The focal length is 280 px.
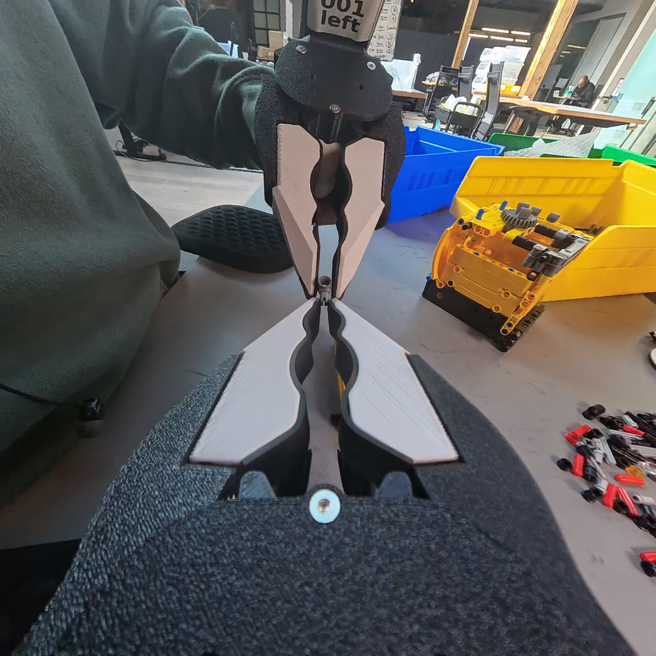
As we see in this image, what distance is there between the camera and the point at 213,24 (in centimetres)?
371.1

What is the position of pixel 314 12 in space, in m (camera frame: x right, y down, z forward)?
(-0.007, -0.177, 0.154)

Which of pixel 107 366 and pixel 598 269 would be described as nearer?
pixel 107 366

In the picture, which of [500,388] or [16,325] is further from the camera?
[500,388]

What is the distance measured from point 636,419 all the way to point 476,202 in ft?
1.12

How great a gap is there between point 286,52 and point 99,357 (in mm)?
217

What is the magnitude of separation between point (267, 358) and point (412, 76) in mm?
3231

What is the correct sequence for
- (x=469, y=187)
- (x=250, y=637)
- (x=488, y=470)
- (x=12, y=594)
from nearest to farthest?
(x=250, y=637), (x=488, y=470), (x=12, y=594), (x=469, y=187)

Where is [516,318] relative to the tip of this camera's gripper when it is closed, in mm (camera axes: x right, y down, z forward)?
(166, 6, 90)

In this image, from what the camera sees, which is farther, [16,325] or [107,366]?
[107,366]

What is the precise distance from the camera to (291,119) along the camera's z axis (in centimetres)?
16.1

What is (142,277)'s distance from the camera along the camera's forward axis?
0.754 ft

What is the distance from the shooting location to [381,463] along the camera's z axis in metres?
0.07

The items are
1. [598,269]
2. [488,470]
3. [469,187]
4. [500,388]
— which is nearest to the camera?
[488,470]

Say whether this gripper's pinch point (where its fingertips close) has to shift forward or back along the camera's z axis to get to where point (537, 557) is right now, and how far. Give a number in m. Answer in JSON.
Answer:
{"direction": "back", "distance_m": 0.104}

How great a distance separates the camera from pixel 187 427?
7.0 cm

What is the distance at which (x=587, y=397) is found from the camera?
23.2 cm

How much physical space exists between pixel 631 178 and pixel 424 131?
376 mm

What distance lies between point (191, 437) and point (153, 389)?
0.553 ft

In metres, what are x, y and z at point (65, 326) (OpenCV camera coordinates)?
(-0.150, -0.001, 0.157)

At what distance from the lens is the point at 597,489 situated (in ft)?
0.56

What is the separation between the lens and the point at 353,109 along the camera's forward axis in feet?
0.54

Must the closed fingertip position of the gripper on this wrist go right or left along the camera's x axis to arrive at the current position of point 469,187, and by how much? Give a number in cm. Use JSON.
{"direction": "right", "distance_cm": 21.1}

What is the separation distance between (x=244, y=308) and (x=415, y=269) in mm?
225

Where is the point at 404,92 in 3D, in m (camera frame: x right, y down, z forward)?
(0.626, -1.920, 2.247)

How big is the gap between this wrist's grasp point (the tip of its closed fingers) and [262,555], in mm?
120

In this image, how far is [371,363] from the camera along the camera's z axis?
9.2 centimetres
